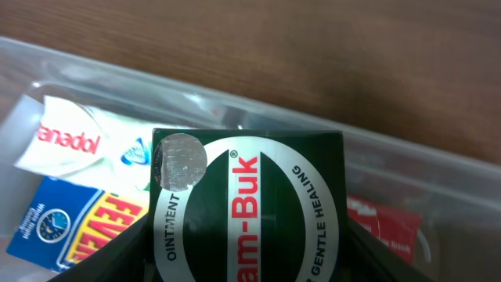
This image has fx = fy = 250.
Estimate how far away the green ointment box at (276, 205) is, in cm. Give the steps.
Real size ≈ 6.0 cm
Endpoints: (149, 205), (345, 205)
Size in pixels = 345 - 149 = 196 px
Depth = focal length · real size / size in pixels = 250 · 6.0 / 196 = 7.7 cm
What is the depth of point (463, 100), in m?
0.224
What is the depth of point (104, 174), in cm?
14.5
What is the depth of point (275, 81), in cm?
23.4
